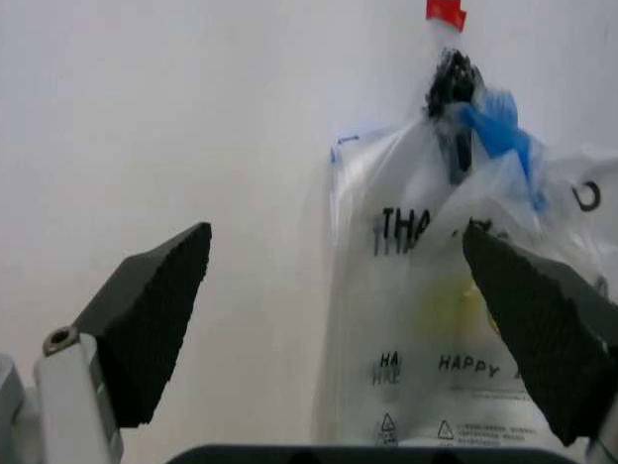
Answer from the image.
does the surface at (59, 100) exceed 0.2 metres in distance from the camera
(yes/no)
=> yes
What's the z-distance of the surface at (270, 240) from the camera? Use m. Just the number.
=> 0.43
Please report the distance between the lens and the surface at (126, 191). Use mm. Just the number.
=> 393
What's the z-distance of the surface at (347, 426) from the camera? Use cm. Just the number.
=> 41
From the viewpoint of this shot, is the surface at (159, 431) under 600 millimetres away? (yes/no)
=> yes
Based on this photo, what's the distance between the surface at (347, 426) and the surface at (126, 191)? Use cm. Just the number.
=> 36
